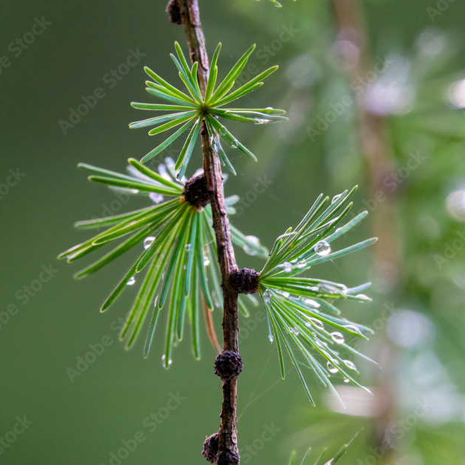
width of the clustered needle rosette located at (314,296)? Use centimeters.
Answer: approximately 2.1 centimeters
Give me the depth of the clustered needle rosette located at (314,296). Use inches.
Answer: approximately 5.8 inches
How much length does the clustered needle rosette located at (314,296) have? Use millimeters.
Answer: approximately 40 millimeters
